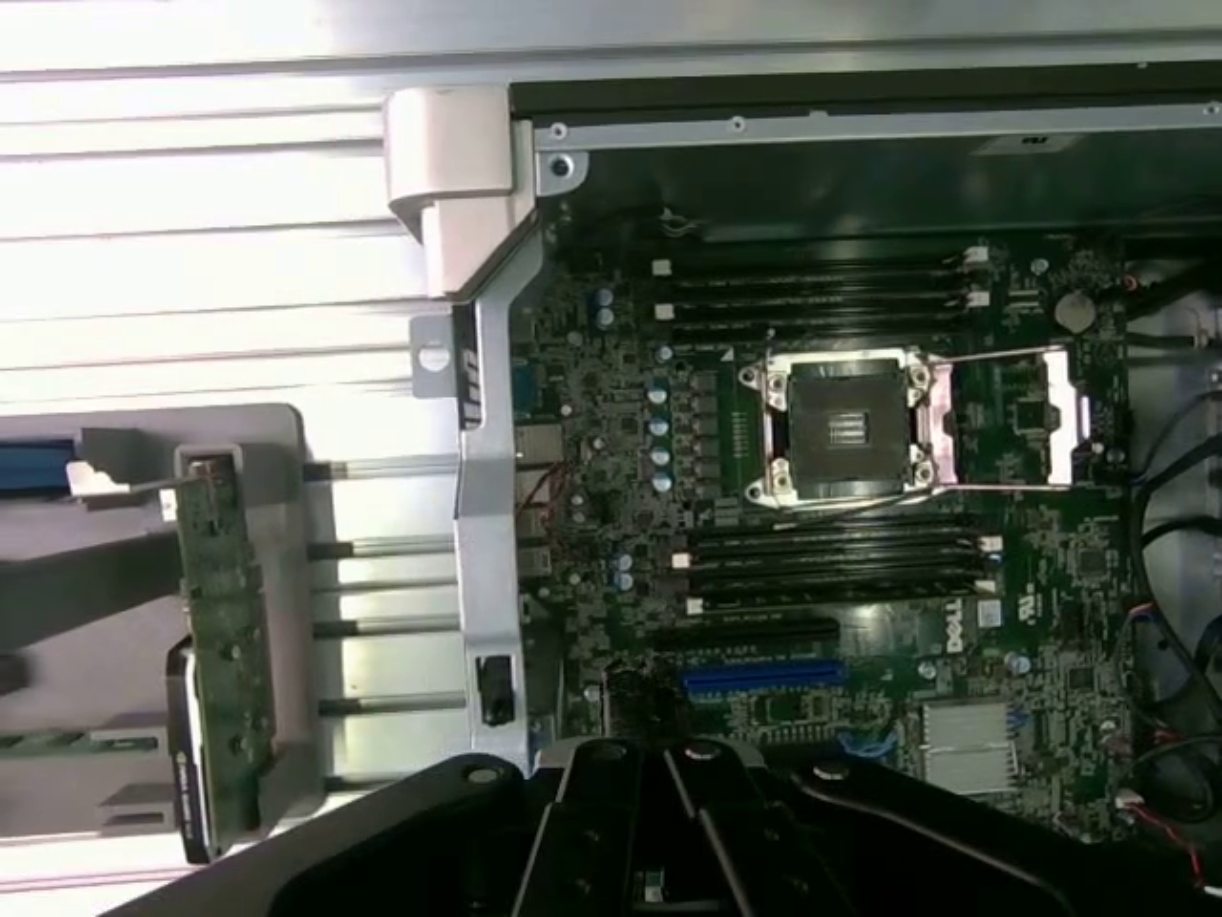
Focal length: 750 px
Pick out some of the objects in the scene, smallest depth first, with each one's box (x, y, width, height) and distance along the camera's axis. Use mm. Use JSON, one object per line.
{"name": "green circuit board card", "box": [176, 455, 99, 395], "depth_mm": 314}
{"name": "blue plastic part", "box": [512, 363, 26, 50], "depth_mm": 354}
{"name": "blue plastic part", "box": [682, 659, 166, 36], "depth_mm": 363}
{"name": "green computer motherboard", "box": [514, 235, 616, 604], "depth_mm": 367}

